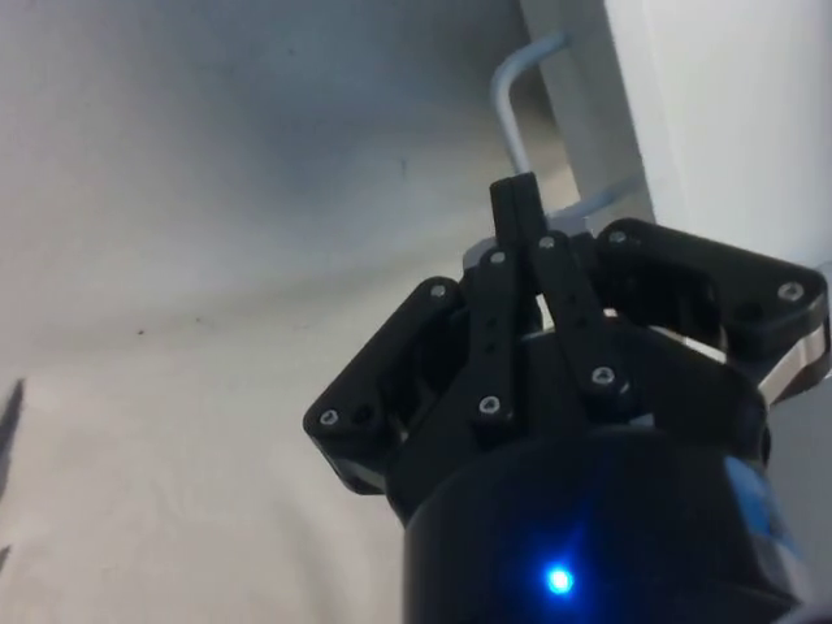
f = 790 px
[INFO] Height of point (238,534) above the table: 0 millimetres
